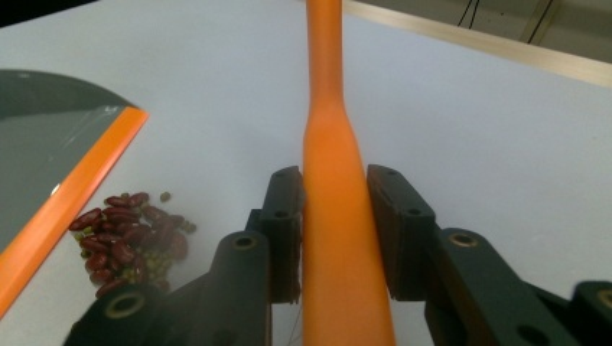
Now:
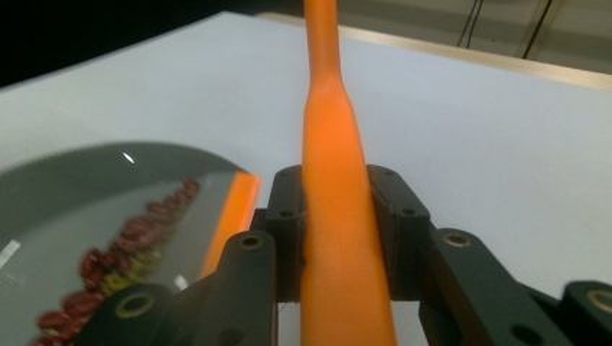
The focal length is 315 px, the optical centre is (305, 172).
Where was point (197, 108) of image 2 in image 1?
[123, 71]
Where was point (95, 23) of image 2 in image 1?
out of view
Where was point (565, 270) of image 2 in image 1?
hidden
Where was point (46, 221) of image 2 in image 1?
out of view
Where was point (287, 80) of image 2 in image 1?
[224, 45]
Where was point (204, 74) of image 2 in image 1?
[144, 36]
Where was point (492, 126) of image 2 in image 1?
[410, 101]
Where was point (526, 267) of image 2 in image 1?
hidden
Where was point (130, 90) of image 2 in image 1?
[66, 49]
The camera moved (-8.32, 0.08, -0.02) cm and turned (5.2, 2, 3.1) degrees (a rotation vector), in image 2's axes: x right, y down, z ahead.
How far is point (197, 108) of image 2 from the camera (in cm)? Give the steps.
In image 1: (123, 71)
Lens distortion: small
Corrected for the turn = (123, 71) rotated by (-5.2, -2, -3.1) degrees = (108, 110)
Disparity in x = 108 − 197 = -89 px
Pixels from centre = 108 − 305 = -197 px
Depth = (focal length × move right − pixels from centre × move ahead) ÷ disparity = (315 × (-8.32) − (-197) × (-0.02)) ÷ (-89) = (-2620.8 − 3.94) ÷ (-89) = -2624.74 ÷ (-89) = 29.5 cm
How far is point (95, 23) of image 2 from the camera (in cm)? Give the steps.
In image 1: out of view, so can't triangulate
Depth ≈ 63.4 cm
